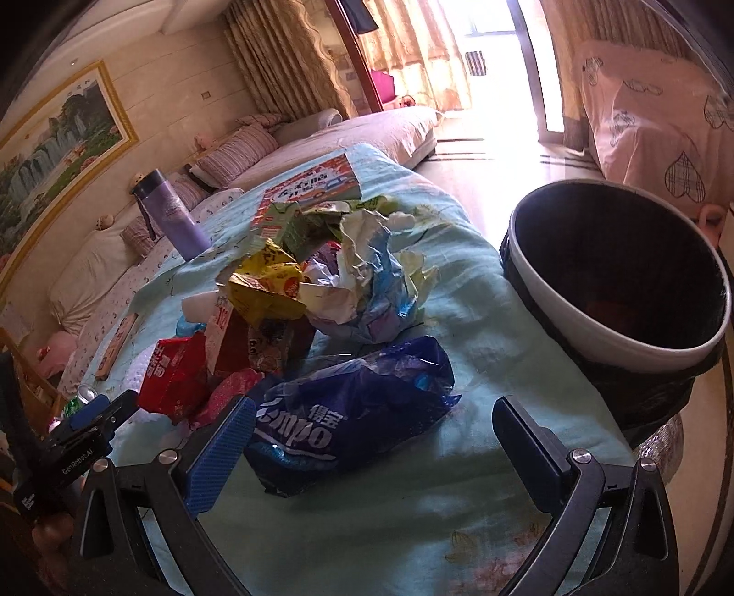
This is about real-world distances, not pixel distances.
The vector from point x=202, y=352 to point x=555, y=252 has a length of 33.3 cm.
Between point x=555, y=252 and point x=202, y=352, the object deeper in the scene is point x=555, y=252.
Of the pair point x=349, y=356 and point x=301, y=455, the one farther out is point x=349, y=356.
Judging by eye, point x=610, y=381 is 11.0 cm from the camera.
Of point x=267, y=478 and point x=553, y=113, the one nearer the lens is point x=267, y=478.
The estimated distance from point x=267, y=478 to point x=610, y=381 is 18.7 cm.
